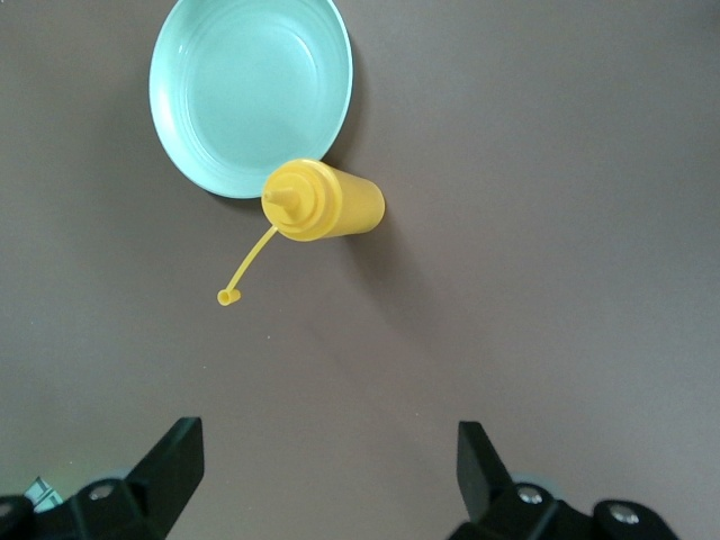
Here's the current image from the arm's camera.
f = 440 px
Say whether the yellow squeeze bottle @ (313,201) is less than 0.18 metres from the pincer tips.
Yes
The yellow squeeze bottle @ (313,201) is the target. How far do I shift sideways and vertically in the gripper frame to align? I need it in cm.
Left: 1.5 centimetres; up: 8.9 centimetres
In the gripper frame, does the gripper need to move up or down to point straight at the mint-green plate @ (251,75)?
Up
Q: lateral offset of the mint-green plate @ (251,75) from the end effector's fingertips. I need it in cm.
Left: 8.8 centimetres
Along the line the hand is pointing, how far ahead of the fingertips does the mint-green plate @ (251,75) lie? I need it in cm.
Approx. 25.7 centimetres
